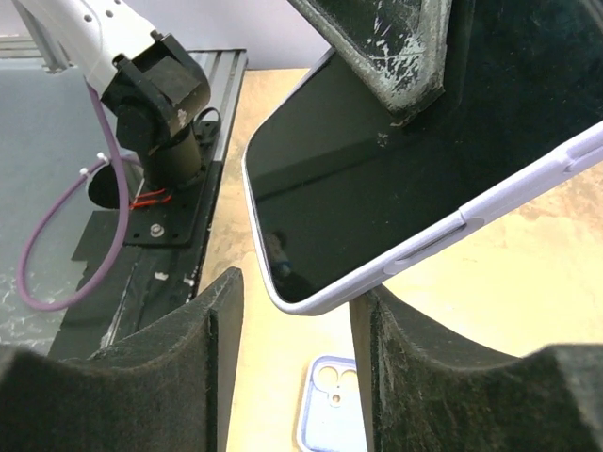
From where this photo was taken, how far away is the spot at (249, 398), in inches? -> 12.3 in.
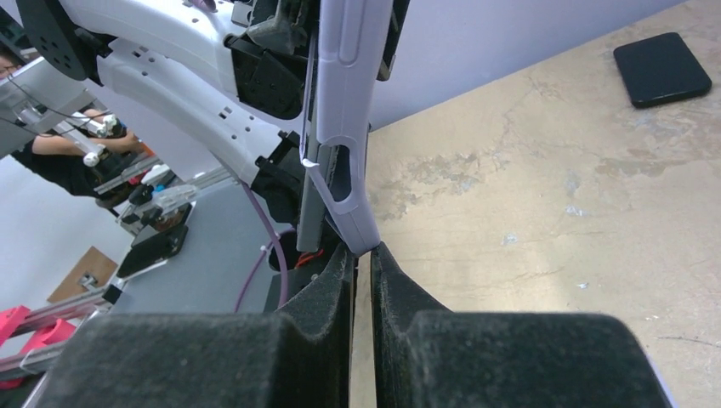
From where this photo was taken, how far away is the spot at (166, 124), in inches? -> 37.4 in.
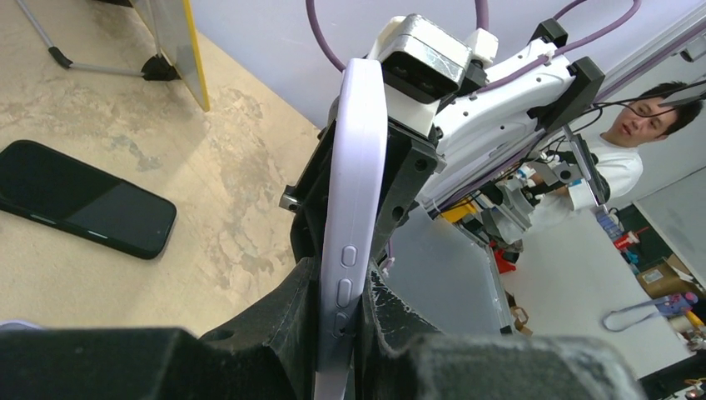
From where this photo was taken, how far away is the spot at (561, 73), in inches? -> 15.2 in.
